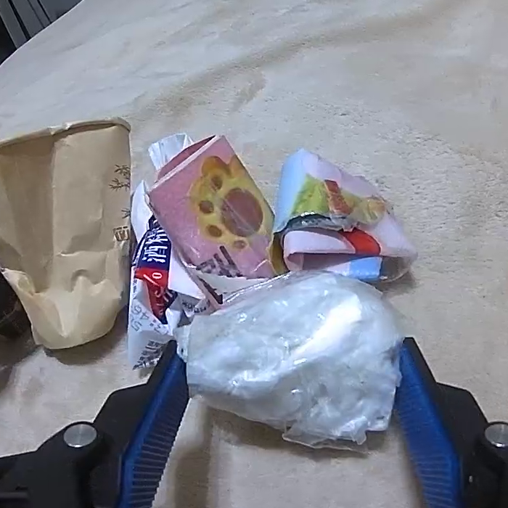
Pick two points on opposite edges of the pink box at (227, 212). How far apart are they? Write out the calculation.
Physical size ~ 3.2 cm
Edges: (176, 246), (260, 192)
Size in pixels = sqrt((260 - 176)**2 + (246 - 192)**2) = 100 px
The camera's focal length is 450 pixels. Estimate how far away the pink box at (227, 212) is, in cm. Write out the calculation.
Depth = focal length * physical size / size in pixels = 450 * 3.2 / 100 = 14.4 cm
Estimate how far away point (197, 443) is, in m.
0.131
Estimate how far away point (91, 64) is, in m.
0.375
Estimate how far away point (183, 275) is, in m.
0.141
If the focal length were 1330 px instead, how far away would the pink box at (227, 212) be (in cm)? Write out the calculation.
Depth = focal length * physical size / size in pixels = 1330 * 3.2 / 100 = 42.6 cm
